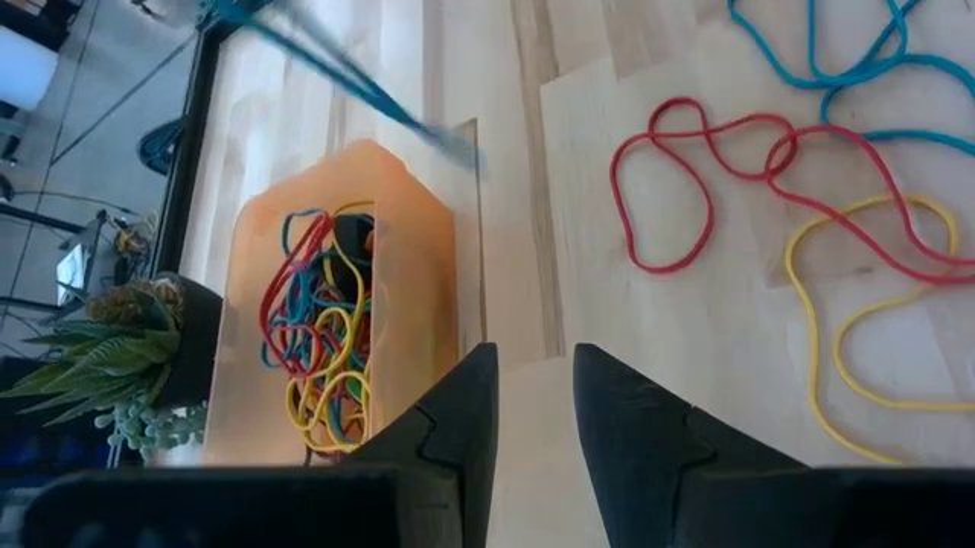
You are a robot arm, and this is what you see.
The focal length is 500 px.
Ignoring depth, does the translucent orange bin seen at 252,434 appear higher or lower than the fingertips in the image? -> Lower
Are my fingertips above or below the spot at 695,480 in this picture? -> Above
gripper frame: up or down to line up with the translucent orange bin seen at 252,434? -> Down
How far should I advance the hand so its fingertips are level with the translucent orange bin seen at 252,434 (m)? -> Around 0.135 meters
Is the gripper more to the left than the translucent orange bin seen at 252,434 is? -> Nope
